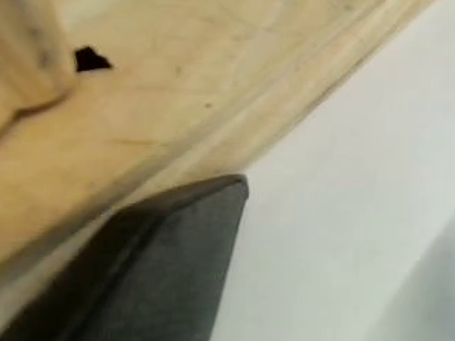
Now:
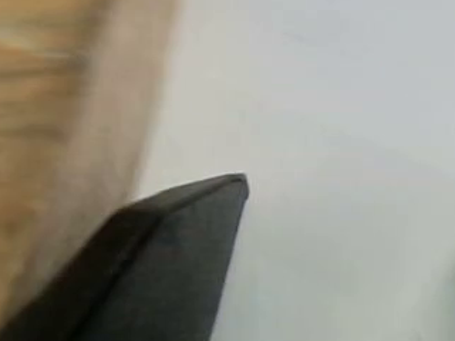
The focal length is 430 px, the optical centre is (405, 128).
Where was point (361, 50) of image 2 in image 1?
out of view
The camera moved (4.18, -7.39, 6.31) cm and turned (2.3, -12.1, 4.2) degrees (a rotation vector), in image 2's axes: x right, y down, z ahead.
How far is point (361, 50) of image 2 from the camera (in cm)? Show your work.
Match in image 1: out of view, so can't triangulate
Depth by eye: about 14.3 cm
